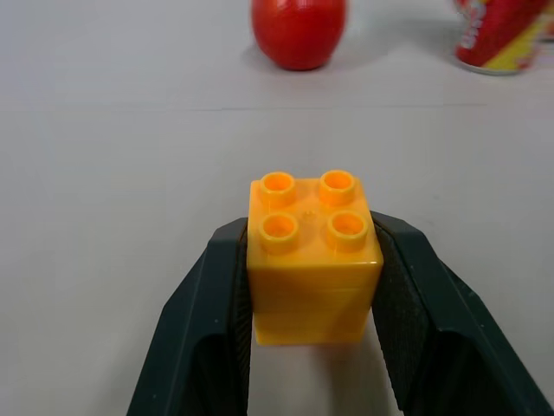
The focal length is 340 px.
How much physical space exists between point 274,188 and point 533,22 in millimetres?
235

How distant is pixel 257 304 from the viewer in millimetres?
87

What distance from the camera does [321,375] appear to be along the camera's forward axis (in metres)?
0.09

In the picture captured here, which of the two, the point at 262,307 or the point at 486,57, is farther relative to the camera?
the point at 486,57

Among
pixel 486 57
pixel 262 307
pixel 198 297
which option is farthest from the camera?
pixel 486 57

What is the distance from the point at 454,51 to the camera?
0.28m

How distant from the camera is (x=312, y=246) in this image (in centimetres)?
8.1

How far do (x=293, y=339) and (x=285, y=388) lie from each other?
0.49 inches

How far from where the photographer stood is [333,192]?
0.09 meters

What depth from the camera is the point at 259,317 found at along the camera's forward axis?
91 mm

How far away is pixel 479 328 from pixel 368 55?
262 millimetres

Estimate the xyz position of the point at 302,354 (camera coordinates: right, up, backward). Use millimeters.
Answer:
(7, -40, -94)

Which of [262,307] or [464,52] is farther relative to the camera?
[464,52]

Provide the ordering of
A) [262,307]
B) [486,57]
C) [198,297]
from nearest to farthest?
[198,297] < [262,307] < [486,57]

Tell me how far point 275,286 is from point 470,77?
0.24 metres

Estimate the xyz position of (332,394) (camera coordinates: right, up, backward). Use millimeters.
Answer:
(14, -48, -88)

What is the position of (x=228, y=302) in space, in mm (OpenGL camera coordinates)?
(-9, -17, -63)

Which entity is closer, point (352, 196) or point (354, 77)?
point (352, 196)

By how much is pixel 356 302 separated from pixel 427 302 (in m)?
0.03

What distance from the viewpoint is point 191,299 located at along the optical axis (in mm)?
65

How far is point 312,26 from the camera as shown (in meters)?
0.22

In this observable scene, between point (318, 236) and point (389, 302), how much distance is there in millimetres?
22

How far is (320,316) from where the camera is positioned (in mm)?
91
